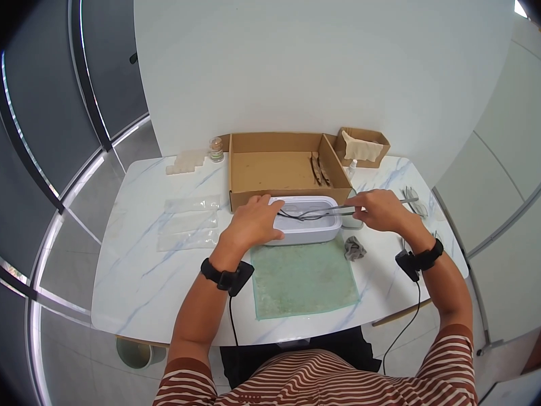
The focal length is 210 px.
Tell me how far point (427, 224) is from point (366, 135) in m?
0.400

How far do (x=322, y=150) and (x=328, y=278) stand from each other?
0.430 meters

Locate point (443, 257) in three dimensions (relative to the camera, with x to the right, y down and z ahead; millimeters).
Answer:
(315, 98, 269)

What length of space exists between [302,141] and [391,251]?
0.485 metres

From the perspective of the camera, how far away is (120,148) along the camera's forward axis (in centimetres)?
191.6

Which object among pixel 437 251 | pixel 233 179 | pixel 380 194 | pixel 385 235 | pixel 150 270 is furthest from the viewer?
pixel 233 179

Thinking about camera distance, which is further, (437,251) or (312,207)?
(312,207)

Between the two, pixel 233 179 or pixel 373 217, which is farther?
pixel 233 179

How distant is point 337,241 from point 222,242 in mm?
313

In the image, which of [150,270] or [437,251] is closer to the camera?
[437,251]

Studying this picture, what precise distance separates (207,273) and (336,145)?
62.8 centimetres

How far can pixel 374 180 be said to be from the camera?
68.6 cm

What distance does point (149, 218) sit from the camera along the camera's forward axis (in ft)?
1.713

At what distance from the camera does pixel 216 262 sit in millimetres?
326

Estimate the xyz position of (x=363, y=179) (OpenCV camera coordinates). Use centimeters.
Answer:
(33.4, -8.8, 69.2)

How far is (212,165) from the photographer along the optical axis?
26.30 inches

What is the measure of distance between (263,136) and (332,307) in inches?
22.96

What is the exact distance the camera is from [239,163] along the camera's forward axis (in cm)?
67.1

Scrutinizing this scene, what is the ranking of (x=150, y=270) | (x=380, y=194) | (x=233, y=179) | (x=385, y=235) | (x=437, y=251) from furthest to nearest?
(x=233, y=179) → (x=385, y=235) → (x=150, y=270) → (x=380, y=194) → (x=437, y=251)

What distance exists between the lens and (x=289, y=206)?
0.516 m

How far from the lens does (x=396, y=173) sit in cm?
72.2

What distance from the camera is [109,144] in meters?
1.896

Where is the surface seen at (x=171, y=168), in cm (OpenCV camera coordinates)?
(-33.3, -11.6, 63.3)
